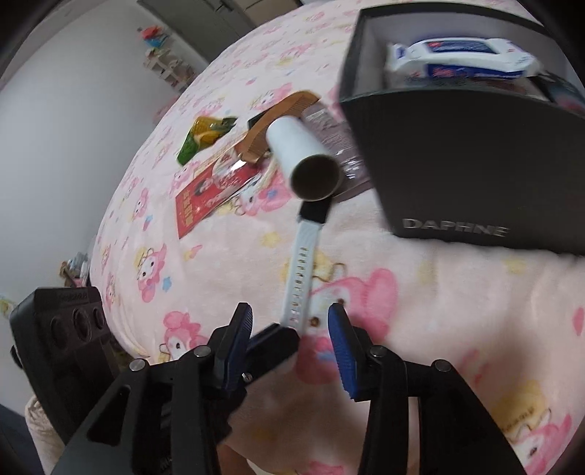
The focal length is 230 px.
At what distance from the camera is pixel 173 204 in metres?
0.32

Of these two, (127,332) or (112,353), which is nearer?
(112,353)

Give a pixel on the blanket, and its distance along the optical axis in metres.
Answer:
[421, 292], 0.118 metres

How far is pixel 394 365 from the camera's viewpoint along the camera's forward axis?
69mm

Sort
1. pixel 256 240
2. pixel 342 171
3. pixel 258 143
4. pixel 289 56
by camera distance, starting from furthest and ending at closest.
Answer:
pixel 289 56
pixel 258 143
pixel 256 240
pixel 342 171

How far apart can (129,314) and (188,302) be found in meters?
0.16

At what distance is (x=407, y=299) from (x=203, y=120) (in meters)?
0.40

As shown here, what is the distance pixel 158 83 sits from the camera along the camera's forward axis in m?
1.62

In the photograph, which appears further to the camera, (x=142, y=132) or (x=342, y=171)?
(x=142, y=132)

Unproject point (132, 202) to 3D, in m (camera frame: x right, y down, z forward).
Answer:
(-0.388, -0.118, 0.454)

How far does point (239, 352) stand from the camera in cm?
8.9

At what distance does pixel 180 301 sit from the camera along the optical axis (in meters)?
0.22

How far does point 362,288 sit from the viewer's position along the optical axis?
0.447ft

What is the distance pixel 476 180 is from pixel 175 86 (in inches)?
109.71

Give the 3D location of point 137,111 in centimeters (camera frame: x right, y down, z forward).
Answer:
(-152.0, -139.2, 155.1)

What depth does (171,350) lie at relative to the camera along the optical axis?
0.665 feet

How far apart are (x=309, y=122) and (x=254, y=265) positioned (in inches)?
6.29

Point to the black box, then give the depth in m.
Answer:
(457, 175), 0.073 m

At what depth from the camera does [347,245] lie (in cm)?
15.5
